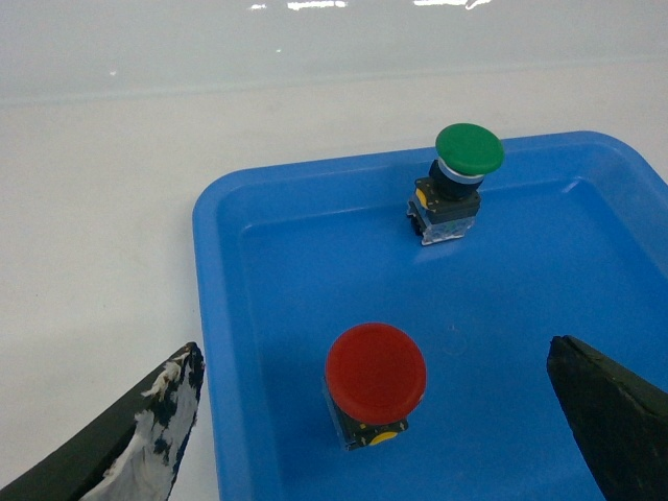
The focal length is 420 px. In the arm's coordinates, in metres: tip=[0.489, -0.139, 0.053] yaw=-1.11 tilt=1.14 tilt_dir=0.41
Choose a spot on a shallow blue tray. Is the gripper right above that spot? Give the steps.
Shallow blue tray: pixel (261, 313)
Spot straight below the gripper: (354, 419)
Error right in the image ≈ -0.045 m
Error up in the image ≈ 0.078 m
Image right, in the arm's axes = (cos(yaw), sin(yaw)) = (cos(-1.11), sin(-1.11)) = (0.445, -0.896)
Image up, in the arm's axes = (-sin(yaw), cos(yaw)) = (0.896, 0.445)
Move = error right × image right + error up × image up = -0.045 × (0.445, -0.896) + 0.078 × (0.896, 0.445) = (0.050, 0.075) m
Goal = tip + move = (0.489, -0.139) + (0.050, 0.075) = (0.539, -0.064) m
Distance to move = √(0.050² + 0.075²) = 0.090 m
Lined up (within 0.02 m)? 0.090 ≥ 0.02, so no
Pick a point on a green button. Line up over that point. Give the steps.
Green button: pixel (467, 151)
Spot straight below the gripper: (354, 419)
Error right in the image ≈ 0.065 m
Error up in the image ≈ 0.140 m
Image right, in the arm's axes = (cos(yaw), sin(yaw)) = (cos(-1.11), sin(-1.11)) = (0.445, -0.896)
Image up, in the arm's axes = (-sin(yaw), cos(yaw)) = (0.896, 0.445)
Move = error right × image right + error up × image up = 0.065 × (0.445, -0.896) + 0.140 × (0.896, 0.445) = (0.154, 0.004) m
Goal = tip + move = (0.489, -0.139) + (0.154, 0.004) = (0.643, -0.135) m
Distance to move = √(0.154² + 0.004²) = 0.154 m
Lined up before moving (within 0.02 m)? 0.154 ≥ 0.02, so no
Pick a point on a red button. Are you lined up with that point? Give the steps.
Red button: pixel (376, 372)
Spot straight below the gripper: (354, 419)
Error right in the image ≈ 0.008 m
Error up in the image ≈ 0.017 m
Image right, in the arm's axes = (cos(yaw), sin(yaw)) = (cos(-1.11), sin(-1.11)) = (0.445, -0.896)
Image up, in the arm's axes = (-sin(yaw), cos(yaw)) = (0.896, 0.445)
Move = error right × image right + error up × image up = 0.008 × (0.445, -0.896) + 0.017 × (0.896, 0.445) = (0.019, 0.000) m
Goal = tip + move = (0.489, -0.139) + (0.019, 0.000) = (0.508, -0.139) m
Distance to move = √(0.019² + 0.000²) = 0.019 m
Lined up (within 0.02 m)? 0.019 < 0.02, so yes
